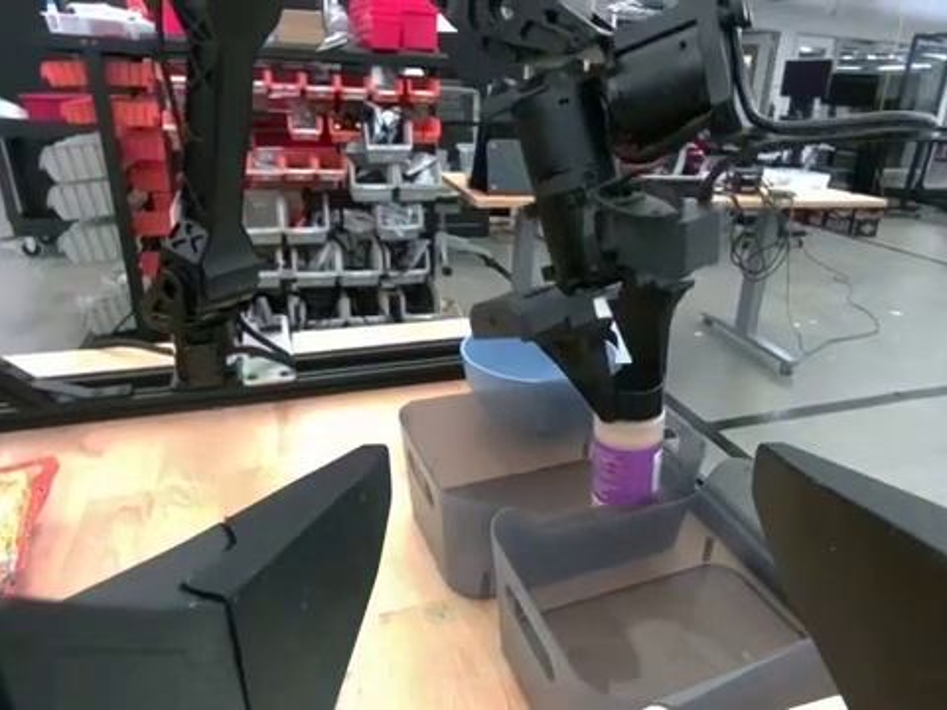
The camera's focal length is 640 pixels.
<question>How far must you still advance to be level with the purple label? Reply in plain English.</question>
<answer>It's 271 millimetres.</answer>
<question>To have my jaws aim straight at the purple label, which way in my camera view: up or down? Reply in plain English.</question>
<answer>Direction: down.</answer>
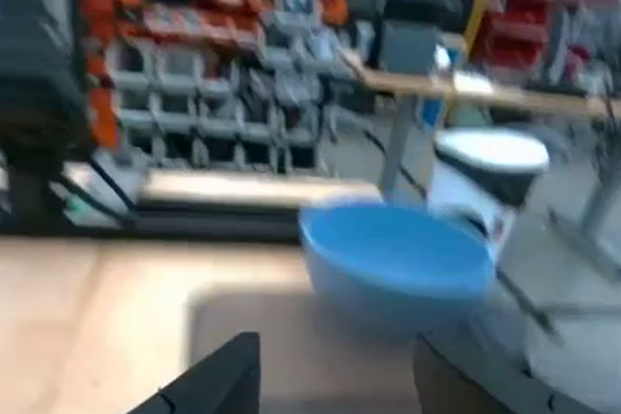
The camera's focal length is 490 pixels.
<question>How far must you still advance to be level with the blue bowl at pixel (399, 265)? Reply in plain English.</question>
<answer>It's 308 millimetres.</answer>
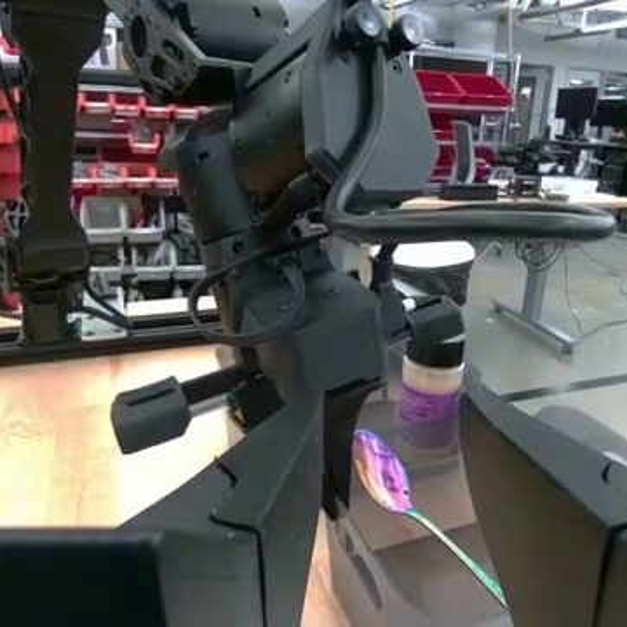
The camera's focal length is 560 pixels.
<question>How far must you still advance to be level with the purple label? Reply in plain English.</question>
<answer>It's 283 millimetres.</answer>
